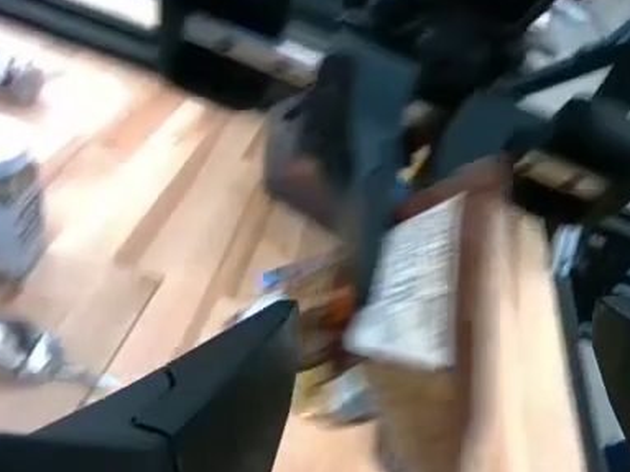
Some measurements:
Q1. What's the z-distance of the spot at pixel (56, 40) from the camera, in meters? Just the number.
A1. 0.652

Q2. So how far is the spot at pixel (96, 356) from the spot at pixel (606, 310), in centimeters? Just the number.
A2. 35.8

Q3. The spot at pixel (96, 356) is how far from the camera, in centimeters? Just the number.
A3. 38.4

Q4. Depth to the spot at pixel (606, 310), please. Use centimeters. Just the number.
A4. 9.4

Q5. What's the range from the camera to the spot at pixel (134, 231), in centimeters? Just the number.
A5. 47.2

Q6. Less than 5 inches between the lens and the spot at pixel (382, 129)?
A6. No

